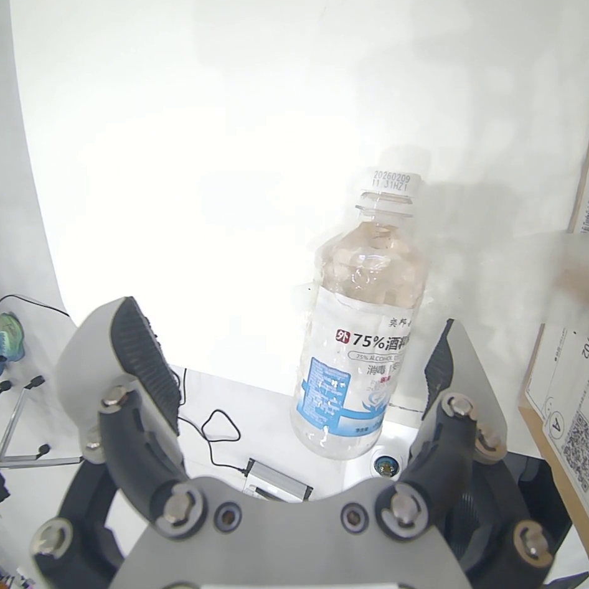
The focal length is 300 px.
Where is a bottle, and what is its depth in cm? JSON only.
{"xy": [372, 269], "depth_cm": 15.4}
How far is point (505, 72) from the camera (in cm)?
14.6
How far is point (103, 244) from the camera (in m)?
0.273
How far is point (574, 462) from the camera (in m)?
0.130
